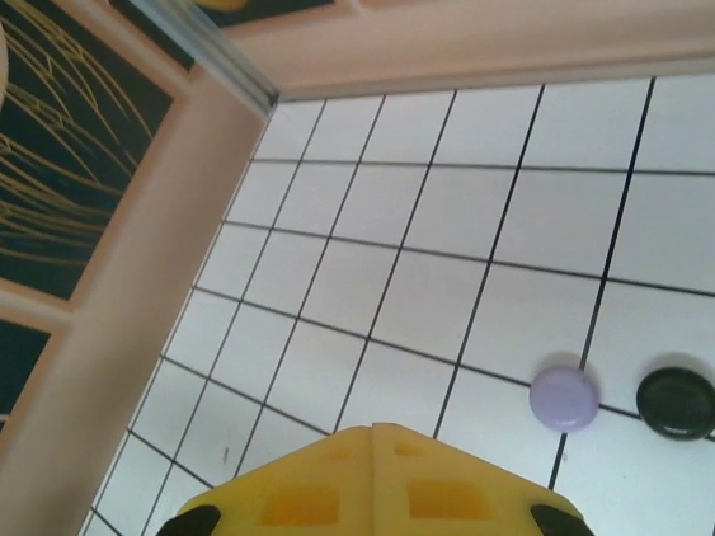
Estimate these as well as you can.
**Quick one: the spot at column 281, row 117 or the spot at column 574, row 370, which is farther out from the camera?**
Looks like the spot at column 281, row 117.

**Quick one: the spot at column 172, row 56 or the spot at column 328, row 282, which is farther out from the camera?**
Looks like the spot at column 172, row 56.

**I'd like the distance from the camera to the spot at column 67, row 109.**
The camera is 59.9 cm from the spot at column 67, row 109.

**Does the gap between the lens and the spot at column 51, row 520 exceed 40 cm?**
yes

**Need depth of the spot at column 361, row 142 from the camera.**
Close to 62.1 cm.

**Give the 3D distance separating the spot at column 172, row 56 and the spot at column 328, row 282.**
About 40.0 cm, straight-line.

